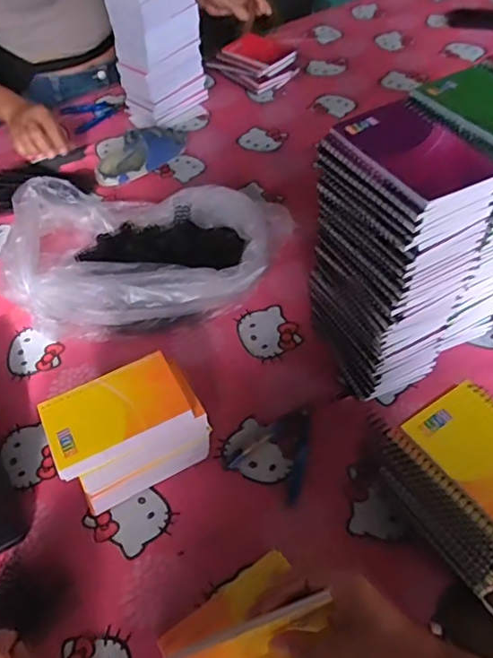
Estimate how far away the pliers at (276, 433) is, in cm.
60.4
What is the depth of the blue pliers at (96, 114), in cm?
110.0
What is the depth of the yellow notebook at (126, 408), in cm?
53.4
